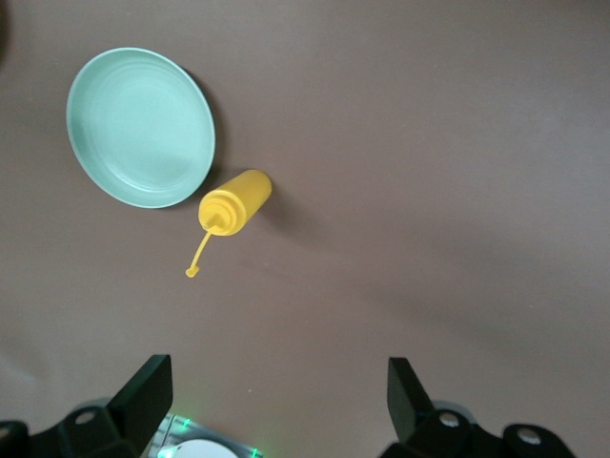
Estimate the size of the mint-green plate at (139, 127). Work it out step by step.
True size ≈ 20.0 cm
Edges: (81, 68), (199, 186)
Apparent size = √((199 - 81)² + (186 - 68)²) = 167 px
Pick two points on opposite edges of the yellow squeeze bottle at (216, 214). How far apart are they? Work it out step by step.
True size ≈ 4.6 cm
Edges: (202, 199), (235, 233)
Apparent size = √((235 - 202)² + (233 - 199)²) = 47 px
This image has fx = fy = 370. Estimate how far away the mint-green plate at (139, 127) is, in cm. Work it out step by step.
Depth = focal length · true size / apparent size = 370 · 20.0 / 167 = 44.3 cm
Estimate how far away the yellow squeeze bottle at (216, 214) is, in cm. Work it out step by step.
Depth = focal length · true size / apparent size = 370 · 4.6 / 47 = 36.2 cm
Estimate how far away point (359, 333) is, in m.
0.547
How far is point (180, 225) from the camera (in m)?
0.531
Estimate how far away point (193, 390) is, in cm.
63.3
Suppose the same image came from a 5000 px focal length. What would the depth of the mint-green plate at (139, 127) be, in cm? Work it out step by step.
Depth = focal length · true size / apparent size = 5000 · 20.0 / 167 = 598.8 cm
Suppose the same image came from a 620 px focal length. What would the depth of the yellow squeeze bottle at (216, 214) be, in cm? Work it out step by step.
Depth = focal length · true size / apparent size = 620 · 4.6 / 47 = 60.7 cm
